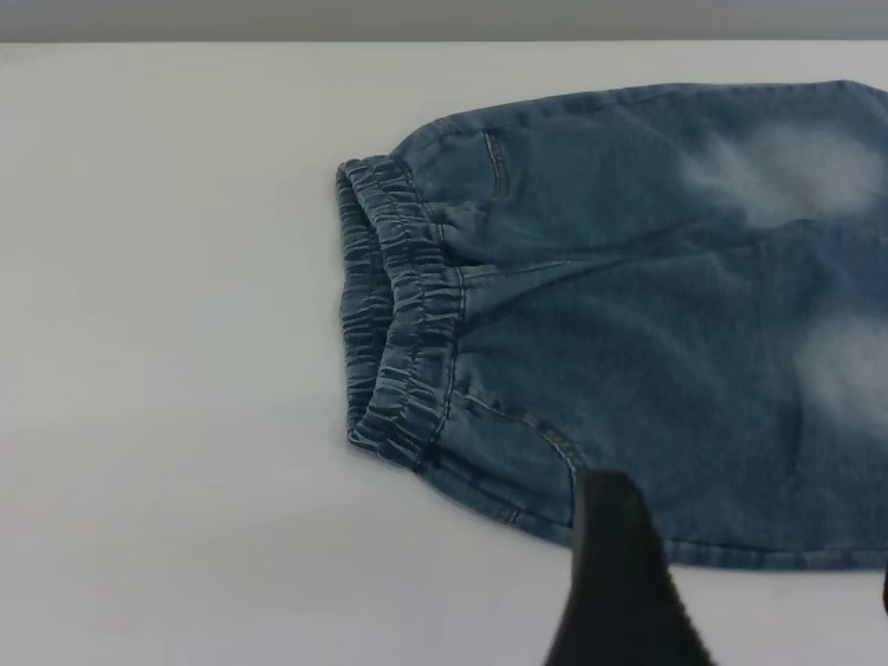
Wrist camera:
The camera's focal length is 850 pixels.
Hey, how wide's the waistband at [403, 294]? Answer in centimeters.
7.4 centimeters
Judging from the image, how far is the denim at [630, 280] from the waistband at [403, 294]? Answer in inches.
5.9 inches
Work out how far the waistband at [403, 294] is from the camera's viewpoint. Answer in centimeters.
51.9 centimeters
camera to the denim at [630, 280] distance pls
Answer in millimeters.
555 millimeters
